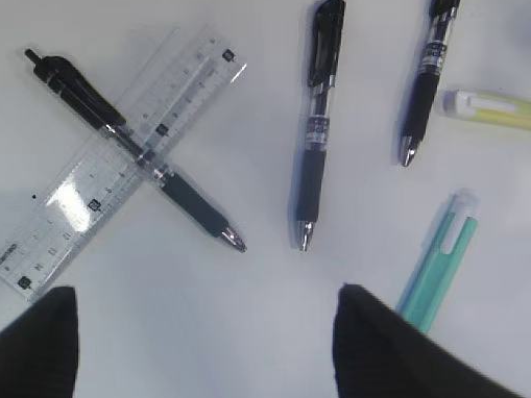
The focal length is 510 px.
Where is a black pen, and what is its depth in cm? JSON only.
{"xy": [187, 196], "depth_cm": 26.0}
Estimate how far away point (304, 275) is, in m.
0.276
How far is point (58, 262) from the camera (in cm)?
25.2
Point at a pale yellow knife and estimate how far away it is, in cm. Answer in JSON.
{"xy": [488, 108], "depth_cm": 29.3}
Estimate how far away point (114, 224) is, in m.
0.259
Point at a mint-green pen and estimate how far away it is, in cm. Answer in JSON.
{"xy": [440, 266], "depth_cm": 28.2}
